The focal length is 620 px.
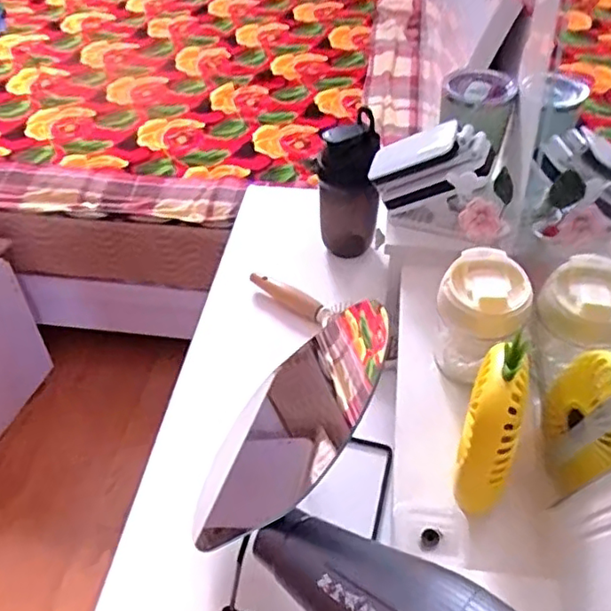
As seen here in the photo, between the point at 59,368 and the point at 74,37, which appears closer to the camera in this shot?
the point at 59,368

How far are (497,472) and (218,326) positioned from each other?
0.408 m

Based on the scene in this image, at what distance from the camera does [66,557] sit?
1.175m

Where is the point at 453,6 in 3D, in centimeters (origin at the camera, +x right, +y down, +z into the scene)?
(30.7, -62.1, 128.0)

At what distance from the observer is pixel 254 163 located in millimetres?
1313

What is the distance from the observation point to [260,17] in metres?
1.864

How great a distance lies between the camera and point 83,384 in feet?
4.930

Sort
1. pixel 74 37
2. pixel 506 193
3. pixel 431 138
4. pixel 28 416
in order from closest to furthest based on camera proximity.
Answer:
1. pixel 506 193
2. pixel 431 138
3. pixel 28 416
4. pixel 74 37

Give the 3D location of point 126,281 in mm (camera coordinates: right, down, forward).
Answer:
(-406, -55, 1399)

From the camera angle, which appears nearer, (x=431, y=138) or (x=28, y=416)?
(x=431, y=138)

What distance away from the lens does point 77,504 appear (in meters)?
1.257

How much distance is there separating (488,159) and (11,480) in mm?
1212

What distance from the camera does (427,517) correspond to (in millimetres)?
469

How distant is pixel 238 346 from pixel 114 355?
88.0 centimetres

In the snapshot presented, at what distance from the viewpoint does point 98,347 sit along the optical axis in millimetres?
1530

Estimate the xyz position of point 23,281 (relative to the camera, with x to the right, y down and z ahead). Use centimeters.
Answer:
(-63.8, -5.3, 139.5)

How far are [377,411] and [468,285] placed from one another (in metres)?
0.159

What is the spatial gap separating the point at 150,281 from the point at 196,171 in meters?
0.276

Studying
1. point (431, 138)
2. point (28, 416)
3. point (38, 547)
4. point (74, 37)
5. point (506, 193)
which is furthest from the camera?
point (74, 37)

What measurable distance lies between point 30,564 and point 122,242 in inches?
25.63

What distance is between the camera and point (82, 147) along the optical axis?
4.453 feet

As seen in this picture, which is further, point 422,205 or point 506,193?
point 422,205

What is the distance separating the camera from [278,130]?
1.411 m
